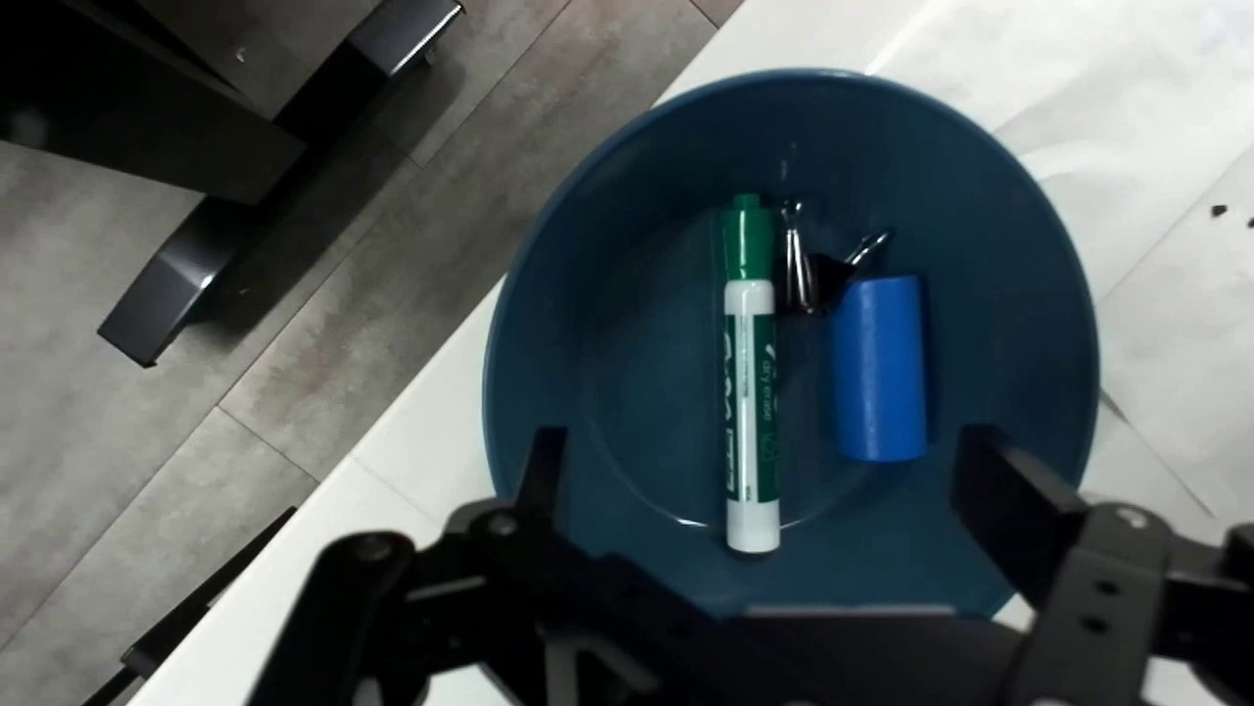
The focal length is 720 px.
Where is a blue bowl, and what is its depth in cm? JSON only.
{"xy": [602, 369], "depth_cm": 25.0}
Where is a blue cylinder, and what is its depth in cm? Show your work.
Location: (877, 320)
Opposite edges: (874, 279), (883, 461)
Span in pixels = sqrt((883 - 874)^2 + (461 - 279)^2) = 182 px
True span: about 6.0 cm
Depth = focal length * true span / span in pixels = 720 * 6.0 / 182 = 23.7 cm
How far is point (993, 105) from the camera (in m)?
0.26
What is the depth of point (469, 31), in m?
1.04
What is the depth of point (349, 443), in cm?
109.1
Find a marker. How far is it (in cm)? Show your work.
Location: (750, 488)
Opposite edges: (746, 194), (752, 552)
Span in pixels = sqrt((752 - 746)^2 + (552 - 194)^2) = 358 px
True span: about 12.0 cm
Depth = focal length * true span / span in pixels = 720 * 12.0 / 358 = 24.1 cm
